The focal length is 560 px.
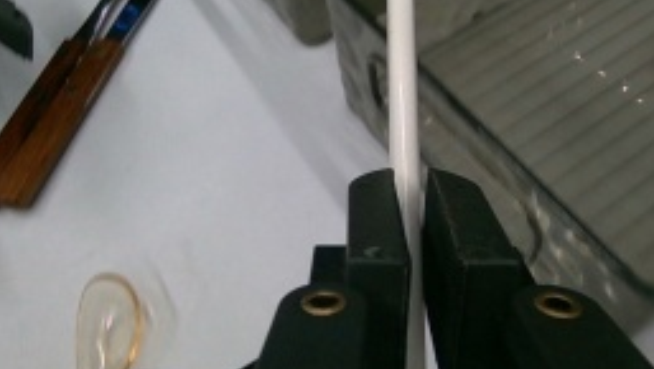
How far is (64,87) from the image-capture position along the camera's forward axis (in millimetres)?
272

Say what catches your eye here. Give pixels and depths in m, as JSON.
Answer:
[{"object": "stick", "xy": [400, 108], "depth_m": 0.104}]

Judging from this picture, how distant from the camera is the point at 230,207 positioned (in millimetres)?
235

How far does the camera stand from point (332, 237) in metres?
0.22

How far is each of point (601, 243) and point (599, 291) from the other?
0.066 ft

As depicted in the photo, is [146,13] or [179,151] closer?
[179,151]

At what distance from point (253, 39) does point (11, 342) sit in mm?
172

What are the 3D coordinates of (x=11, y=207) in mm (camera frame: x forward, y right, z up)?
(252, -140, -10)

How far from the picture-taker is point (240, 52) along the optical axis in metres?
0.28

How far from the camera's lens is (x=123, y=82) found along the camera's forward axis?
28.2 cm

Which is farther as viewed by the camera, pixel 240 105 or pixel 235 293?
pixel 240 105

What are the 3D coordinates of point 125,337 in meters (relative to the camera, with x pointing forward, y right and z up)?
(0.214, -0.076, -0.058)

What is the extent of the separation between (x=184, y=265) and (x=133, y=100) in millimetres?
96

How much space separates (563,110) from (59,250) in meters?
0.22

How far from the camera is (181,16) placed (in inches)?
11.84

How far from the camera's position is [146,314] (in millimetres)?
217

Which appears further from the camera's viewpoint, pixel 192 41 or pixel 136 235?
pixel 192 41

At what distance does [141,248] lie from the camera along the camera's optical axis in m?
0.23
